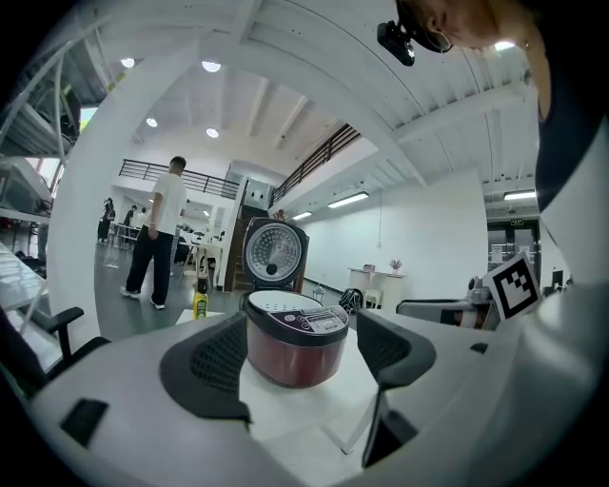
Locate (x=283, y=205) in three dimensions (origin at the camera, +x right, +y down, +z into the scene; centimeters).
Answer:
(-75.6, -124.4, 477.1)

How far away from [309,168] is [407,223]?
2802mm

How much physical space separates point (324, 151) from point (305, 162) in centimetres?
93.9

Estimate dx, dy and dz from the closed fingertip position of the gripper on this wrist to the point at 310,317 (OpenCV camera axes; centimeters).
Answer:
(0.4, 10.6, 17.4)

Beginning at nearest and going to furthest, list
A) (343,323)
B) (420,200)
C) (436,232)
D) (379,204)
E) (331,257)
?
(343,323) → (436,232) → (420,200) → (379,204) → (331,257)

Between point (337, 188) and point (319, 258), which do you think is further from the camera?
point (319, 258)

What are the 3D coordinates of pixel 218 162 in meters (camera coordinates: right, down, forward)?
(-3.509, -3.249, 4.841)

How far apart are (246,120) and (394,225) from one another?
605.1 centimetres

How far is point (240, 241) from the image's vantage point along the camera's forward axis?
8.135ft

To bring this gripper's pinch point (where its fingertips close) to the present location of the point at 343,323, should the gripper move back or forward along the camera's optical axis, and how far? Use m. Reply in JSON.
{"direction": "forward", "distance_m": 0.175}

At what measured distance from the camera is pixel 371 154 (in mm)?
1754

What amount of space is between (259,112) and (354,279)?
603.4 cm

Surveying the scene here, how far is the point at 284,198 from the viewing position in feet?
15.420

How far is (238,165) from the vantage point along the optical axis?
5.311 metres

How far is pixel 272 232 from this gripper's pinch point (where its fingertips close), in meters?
0.470

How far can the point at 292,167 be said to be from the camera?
625.8 cm

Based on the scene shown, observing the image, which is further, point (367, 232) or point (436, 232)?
point (367, 232)

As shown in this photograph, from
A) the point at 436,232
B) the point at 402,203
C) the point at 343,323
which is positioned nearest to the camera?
the point at 343,323

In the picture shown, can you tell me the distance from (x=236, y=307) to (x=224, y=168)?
18.218ft

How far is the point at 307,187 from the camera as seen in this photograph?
3350mm

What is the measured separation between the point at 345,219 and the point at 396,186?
1519mm

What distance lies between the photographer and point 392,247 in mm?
2583

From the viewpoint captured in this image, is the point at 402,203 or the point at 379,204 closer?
the point at 402,203

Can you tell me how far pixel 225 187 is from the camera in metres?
5.102

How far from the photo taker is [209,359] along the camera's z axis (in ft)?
0.148

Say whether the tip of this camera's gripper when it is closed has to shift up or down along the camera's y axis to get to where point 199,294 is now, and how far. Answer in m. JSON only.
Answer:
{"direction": "down", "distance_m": 0.143}

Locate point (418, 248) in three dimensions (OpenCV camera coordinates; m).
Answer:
(1.986, 0.113, 2.145)
